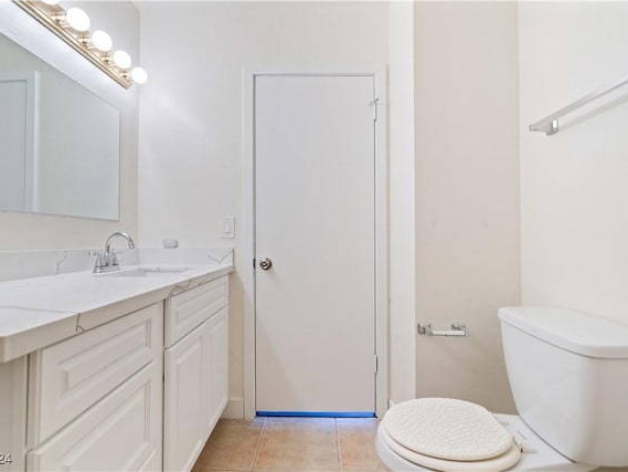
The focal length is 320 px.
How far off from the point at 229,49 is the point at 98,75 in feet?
2.36

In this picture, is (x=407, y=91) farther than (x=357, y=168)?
No

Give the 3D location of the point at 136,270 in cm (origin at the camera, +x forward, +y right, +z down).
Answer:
(154, -88, 17)

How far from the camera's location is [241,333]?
1.81m

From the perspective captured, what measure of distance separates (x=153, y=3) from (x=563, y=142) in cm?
217

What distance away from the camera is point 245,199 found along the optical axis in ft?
5.97

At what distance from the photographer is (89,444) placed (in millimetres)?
678

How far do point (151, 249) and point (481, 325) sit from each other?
5.74 ft

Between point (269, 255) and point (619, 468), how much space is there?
5.02 feet

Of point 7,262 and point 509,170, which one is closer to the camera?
point 7,262

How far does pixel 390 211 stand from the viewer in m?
1.81

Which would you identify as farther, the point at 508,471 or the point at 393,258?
the point at 393,258

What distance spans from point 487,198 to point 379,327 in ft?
2.91

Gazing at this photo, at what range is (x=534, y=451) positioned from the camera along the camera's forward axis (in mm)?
907

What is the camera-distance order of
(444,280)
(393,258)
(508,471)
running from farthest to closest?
(393,258), (444,280), (508,471)

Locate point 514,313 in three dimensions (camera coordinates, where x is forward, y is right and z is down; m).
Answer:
(1.08, 0.66, 0.26)

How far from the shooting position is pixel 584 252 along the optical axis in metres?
1.06

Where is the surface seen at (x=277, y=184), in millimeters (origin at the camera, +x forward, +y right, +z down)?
(1829, -214, -301)

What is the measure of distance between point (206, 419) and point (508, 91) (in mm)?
1926

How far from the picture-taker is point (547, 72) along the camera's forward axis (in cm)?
122

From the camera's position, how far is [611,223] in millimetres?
962

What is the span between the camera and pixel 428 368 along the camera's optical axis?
1.35 metres

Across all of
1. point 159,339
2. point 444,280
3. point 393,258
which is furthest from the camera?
point 393,258
